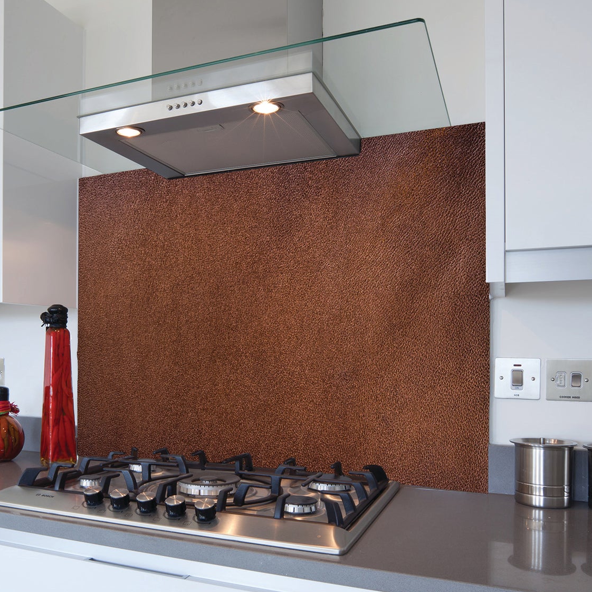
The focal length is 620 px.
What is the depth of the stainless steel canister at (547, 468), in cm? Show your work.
Endpoints: (543, 437), (543, 508)
True size ≈ 14.7 cm
Size in the image = 508 - 437 = 71 px
Distance from the camera = focal length · true size / size in the image = 620 · 14.7 / 71 = 128.4 cm
